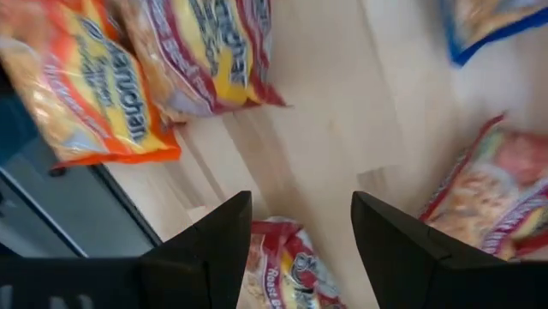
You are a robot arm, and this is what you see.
To line the hand up with the blue packet at <480, 21>, how far left or right, and how far up or down?
[1] right by 10.1 cm, then up by 7.3 cm [2] left by 10.1 cm, then up by 7.3 cm [3] left by 10.1 cm, then down by 7.3 cm [4] right by 10.1 cm, then down by 7.3 cm
1
From the tips of the fingers, how far is it to the orange Maruchan noodle packet at <74, 74>?
[1] 6.6 cm [2] 19.7 cm [3] 3.8 cm [4] 11.4 cm
2
how far is the blue packet at <480, 21> in front of gripper along the direction its pointing
[1] 3.8 cm [2] 7.2 cm [3] 1.0 cm [4] 2.0 cm
2
